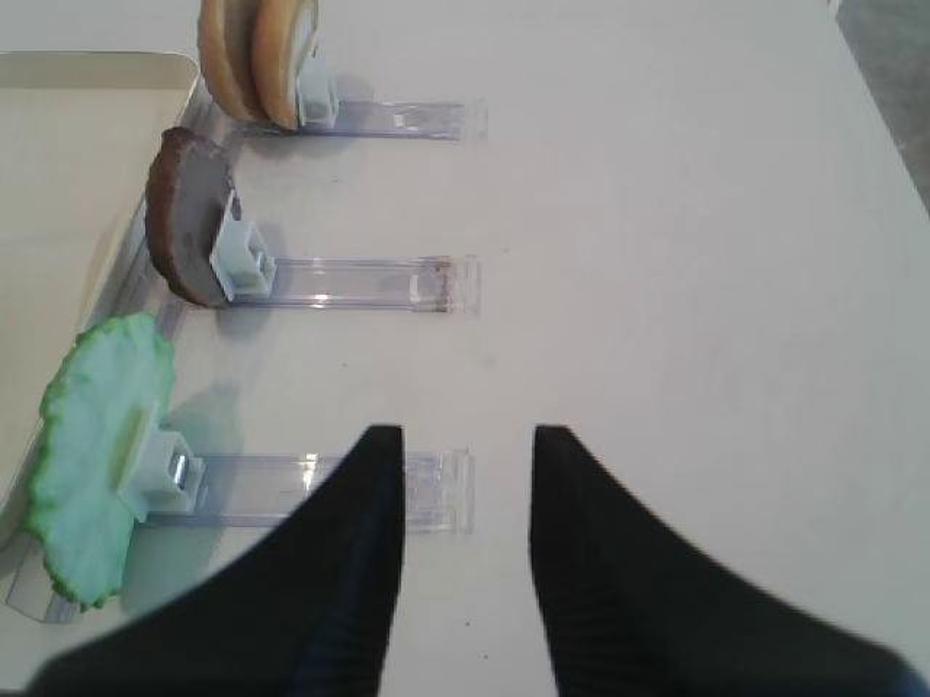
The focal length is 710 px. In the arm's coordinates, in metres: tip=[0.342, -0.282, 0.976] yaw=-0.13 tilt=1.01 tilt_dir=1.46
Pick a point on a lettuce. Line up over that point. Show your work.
Lettuce: at (95, 458)
Going straight down, the gripper lands at: (480, 689)
Offset right in the image: about -0.143 m
Offset up in the image: about 0.067 m
Image right, in the arm's axes = (cos(yaw), sin(yaw)) = (cos(-0.13), sin(-0.13)) = (0.992, -0.130)
Image up, in the arm's axes = (-sin(yaw), cos(yaw)) = (0.130, 0.992)
Move = offset right * image right + offset up * image up = -0.143 * (0.992, -0.130) + 0.067 * (0.130, 0.992) = (-0.133, 0.085) m
Target = tip + move = (0.342, -0.282) + (-0.133, 0.085) = (0.209, -0.197) m
Length of the move = sqrt((-0.133)^2 + 0.085^2) = 0.158 m
Lined up to begin with (within 0.02 m)? 0.158 >= 0.02, so no
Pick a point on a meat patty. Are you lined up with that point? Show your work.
Meat patty: at (186, 218)
Going straight down, the gripper lands at: (480, 689)
Offset right in the image: about -0.138 m
Offset up in the image: about 0.190 m
Image right, in the arm's axes = (cos(yaw), sin(yaw)) = (cos(-0.13), sin(-0.13)) = (0.992, -0.130)
Image up, in the arm's axes = (-sin(yaw), cos(yaw)) = (0.130, 0.992)
Move = offset right * image right + offset up * image up = -0.138 * (0.992, -0.130) + 0.190 * (0.130, 0.992) = (-0.112, 0.206) m
Target = tip + move = (0.342, -0.282) + (-0.112, 0.206) = (0.230, -0.076) m
Length of the move = sqrt((-0.112)^2 + 0.206^2) = 0.234 m
Lined up (within 0.02 m)? 0.234 >= 0.02, so no
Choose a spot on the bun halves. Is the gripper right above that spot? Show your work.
Bun halves: at (259, 60)
Going straight down, the gripper lands at: (480, 689)
Offset right in the image: about -0.127 m
Offset up in the image: about 0.324 m
Image right, in the arm's axes = (cos(yaw), sin(yaw)) = (cos(-0.13), sin(-0.13)) = (0.992, -0.130)
Image up, in the arm's axes = (-sin(yaw), cos(yaw)) = (0.130, 0.992)
Move = offset right * image right + offset up * image up = -0.127 * (0.992, -0.130) + 0.324 * (0.130, 0.992) = (-0.084, 0.338) m
Target = tip + move = (0.342, -0.282) + (-0.084, 0.338) = (0.258, 0.056) m
Length of the move = sqrt((-0.084)^2 + 0.338^2) = 0.348 m
Lined up (within 0.02 m)? 0.348 >= 0.02, so no
